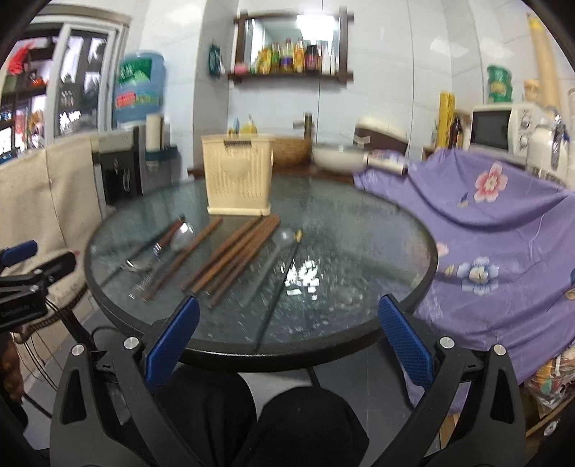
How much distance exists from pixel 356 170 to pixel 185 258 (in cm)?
81.1

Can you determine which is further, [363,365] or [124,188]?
[124,188]

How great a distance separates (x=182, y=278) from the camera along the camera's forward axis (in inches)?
9.69

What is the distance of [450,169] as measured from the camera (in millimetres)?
775

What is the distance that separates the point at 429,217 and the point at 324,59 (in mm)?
1039

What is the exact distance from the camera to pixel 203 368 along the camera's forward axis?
0.528ft

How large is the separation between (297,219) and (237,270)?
202mm

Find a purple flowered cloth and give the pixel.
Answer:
[495,230]

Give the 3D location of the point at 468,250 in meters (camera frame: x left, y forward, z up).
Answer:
(-0.544, 0.498, -0.055)

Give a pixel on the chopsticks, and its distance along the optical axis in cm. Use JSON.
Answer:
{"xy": [234, 257], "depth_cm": 29.6}

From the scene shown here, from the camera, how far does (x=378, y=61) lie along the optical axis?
976 mm

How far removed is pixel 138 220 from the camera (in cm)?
40.4

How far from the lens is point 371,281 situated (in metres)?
0.261

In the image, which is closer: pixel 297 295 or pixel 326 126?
pixel 297 295

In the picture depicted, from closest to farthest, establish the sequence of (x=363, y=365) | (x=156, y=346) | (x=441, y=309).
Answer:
(x=156, y=346), (x=441, y=309), (x=363, y=365)

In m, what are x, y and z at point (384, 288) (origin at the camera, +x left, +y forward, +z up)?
(-0.120, 0.247, -0.070)

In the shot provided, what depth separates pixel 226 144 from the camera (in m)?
0.386

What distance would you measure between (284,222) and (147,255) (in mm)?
250

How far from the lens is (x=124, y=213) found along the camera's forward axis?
440 mm
